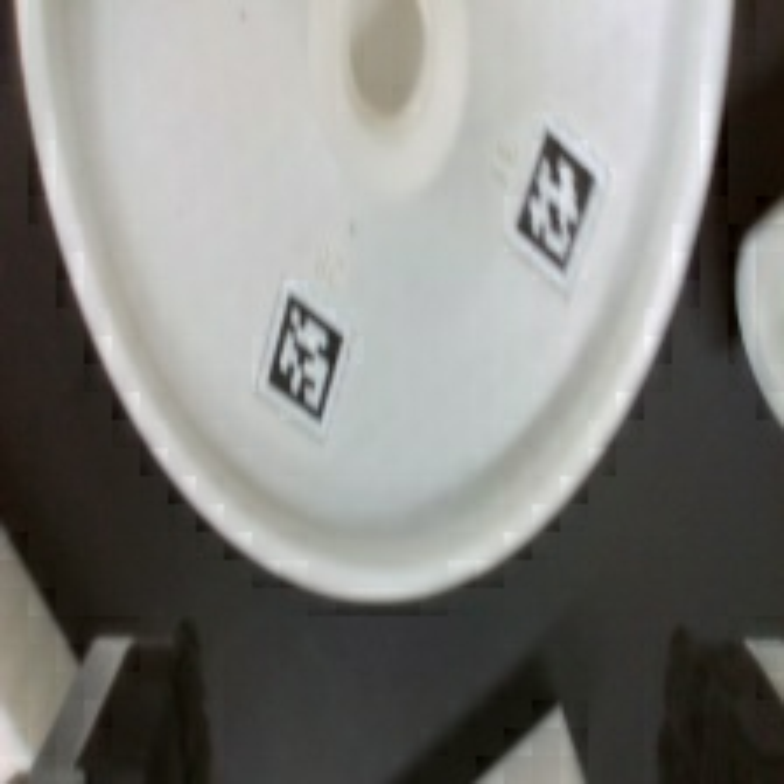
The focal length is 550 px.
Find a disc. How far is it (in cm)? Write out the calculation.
Location: (376, 285)
Endpoints: (82, 301), (673, 301)
Span in the image = 673 - 82 = 591 px
True span ≈ 18.4 cm
Depth = focal length × true span / span in the image = 550 × 18.4 / 591 = 17.1 cm
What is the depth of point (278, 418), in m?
0.192
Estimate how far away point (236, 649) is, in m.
0.212
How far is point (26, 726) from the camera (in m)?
0.185
